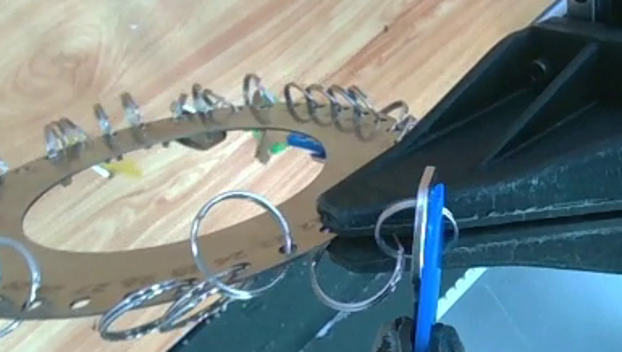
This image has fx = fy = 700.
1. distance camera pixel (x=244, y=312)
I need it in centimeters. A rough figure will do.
~47 centimeters.
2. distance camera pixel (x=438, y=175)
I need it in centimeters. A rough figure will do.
~16 centimeters.
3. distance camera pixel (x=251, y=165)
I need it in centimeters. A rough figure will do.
~46 centimeters.
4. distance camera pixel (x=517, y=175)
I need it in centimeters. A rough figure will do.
~15 centimeters.
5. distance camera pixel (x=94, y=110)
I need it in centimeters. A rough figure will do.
~42 centimeters.
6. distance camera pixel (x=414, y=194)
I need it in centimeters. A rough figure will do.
~16 centimeters.
